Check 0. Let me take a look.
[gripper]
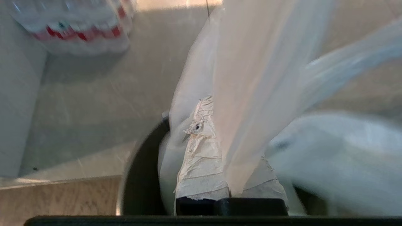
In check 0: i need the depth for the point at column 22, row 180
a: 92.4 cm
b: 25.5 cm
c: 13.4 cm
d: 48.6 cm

d

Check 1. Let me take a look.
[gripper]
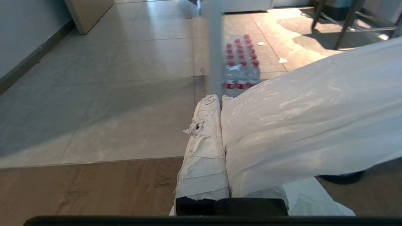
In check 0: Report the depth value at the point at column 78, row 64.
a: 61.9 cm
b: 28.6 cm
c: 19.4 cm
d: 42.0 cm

a

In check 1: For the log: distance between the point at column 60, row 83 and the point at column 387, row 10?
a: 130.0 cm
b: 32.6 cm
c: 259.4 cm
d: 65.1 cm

c

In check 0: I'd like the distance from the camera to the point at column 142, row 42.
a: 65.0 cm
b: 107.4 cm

a

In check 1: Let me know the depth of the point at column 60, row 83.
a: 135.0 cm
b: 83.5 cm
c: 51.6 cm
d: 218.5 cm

a

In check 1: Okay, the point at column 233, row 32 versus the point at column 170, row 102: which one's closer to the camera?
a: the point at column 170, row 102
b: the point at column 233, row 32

a

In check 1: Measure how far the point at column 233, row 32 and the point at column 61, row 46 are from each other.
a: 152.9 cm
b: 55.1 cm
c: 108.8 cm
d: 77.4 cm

a

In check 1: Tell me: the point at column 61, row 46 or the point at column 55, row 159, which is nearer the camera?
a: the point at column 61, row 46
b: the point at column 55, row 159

b

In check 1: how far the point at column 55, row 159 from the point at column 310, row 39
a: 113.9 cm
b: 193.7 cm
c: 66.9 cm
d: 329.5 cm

b

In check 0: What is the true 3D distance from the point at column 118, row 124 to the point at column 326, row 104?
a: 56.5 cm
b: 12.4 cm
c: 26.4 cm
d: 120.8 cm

a

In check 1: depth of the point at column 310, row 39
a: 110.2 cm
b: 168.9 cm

b

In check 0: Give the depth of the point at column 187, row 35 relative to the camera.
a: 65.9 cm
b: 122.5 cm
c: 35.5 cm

a

